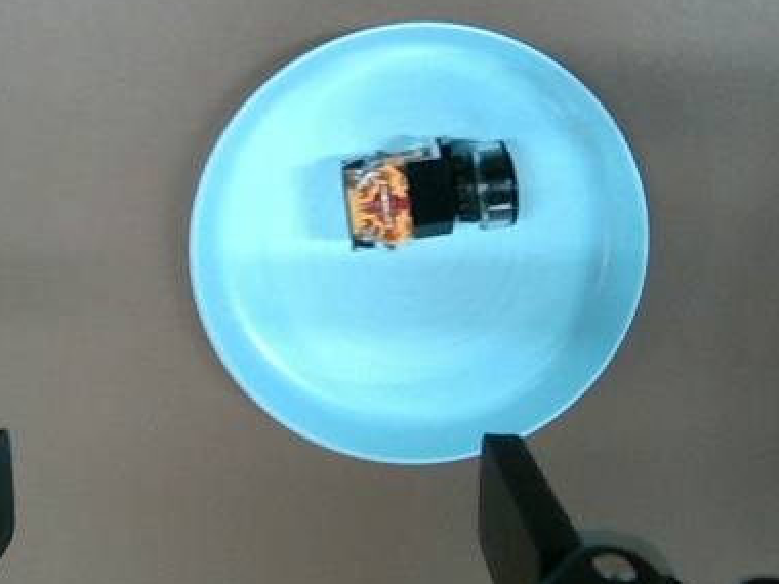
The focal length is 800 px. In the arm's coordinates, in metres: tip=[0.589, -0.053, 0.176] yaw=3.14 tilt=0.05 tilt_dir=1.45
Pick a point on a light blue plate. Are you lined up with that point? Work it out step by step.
Light blue plate: pixel (408, 351)
Spot straight below the gripper: (274, 265)
Error right in the picture ≈ 0.058 m
Error up in the picture ≈ -0.040 m
Picture right, in the arm's axes = (cos(yaw), sin(yaw)) = (cos(3.14), sin(3.14)) = (-1.000, 0.002)
Picture up, in the arm's axes = (-sin(yaw), cos(yaw)) = (-0.002, -1.000)
Move = error right × picture right + error up × picture up = 0.058 × (-1.000, 0.002) + (-0.040) × (-0.002, -1.000) = (-0.058, 0.040) m
Goal = tip + move = (0.589, -0.053) + (-0.058, 0.040) = (0.531, -0.013) m
Distance to move = √((-0.058)² + 0.040²) = 0.070 m
Lined up (within 0.02 m)? 0.070 ≥ 0.02, so no
